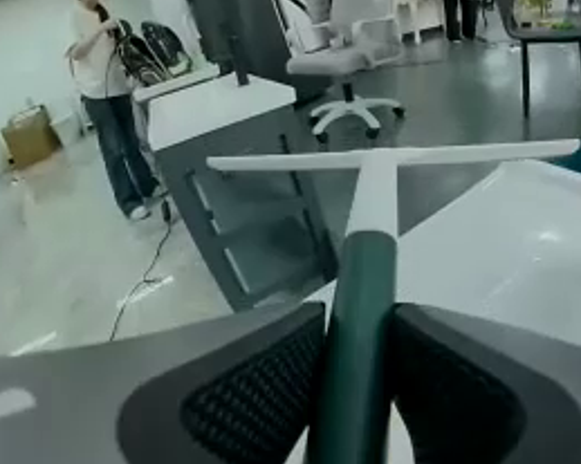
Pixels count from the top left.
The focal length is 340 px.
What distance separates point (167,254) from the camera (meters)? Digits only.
1.83
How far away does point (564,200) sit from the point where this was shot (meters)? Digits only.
0.27
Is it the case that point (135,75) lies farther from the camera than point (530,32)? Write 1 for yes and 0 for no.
1
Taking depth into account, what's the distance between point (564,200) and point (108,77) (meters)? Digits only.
2.25
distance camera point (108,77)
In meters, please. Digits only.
1.82
